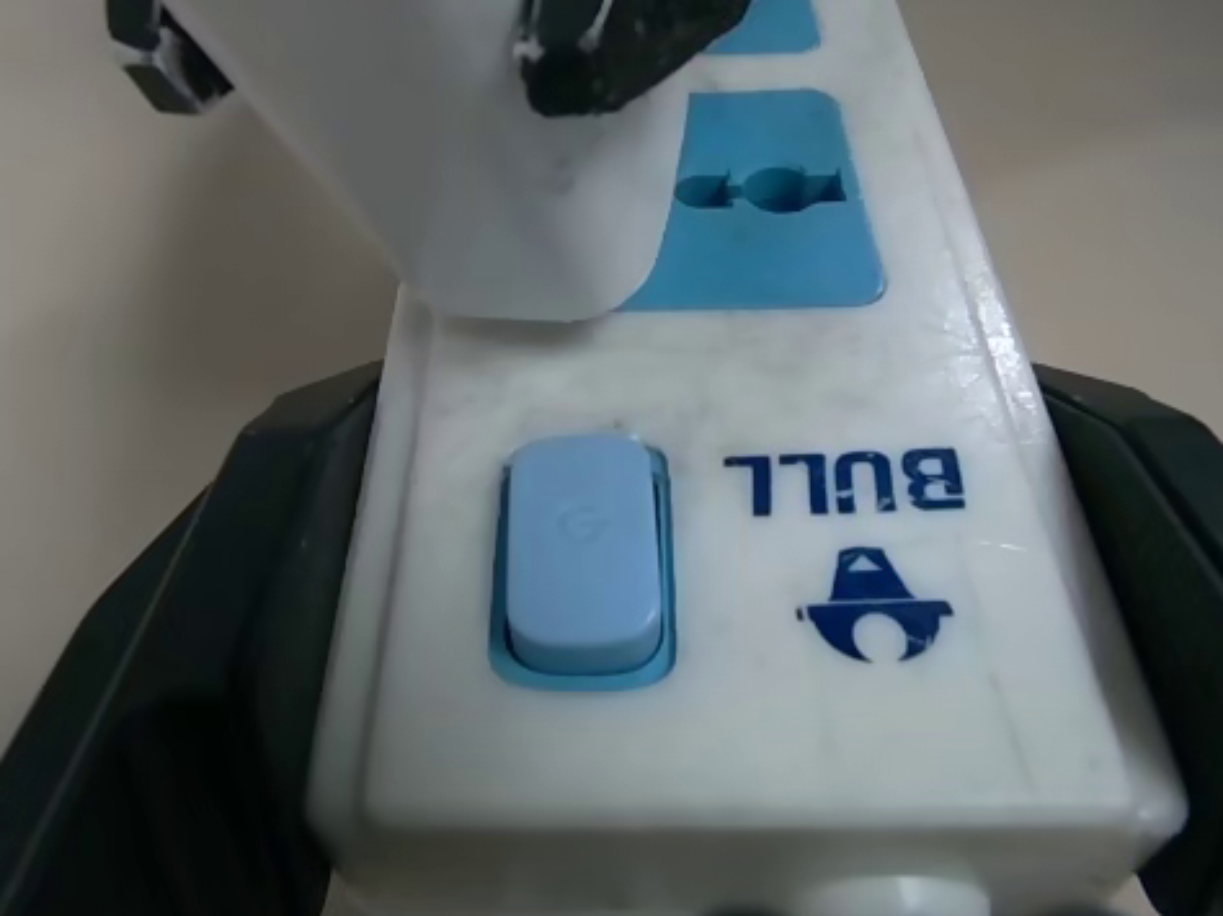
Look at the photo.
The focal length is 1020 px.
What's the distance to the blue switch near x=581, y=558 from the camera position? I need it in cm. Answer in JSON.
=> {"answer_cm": 7.0}
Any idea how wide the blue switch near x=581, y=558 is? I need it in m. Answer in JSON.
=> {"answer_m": 0.011}
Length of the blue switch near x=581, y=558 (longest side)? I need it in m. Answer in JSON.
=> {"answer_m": 0.017}
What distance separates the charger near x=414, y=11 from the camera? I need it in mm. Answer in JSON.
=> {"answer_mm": 53}
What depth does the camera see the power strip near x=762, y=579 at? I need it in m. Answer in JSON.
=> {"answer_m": 0.072}
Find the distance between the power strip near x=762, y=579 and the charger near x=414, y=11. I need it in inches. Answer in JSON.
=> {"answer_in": 1.8}
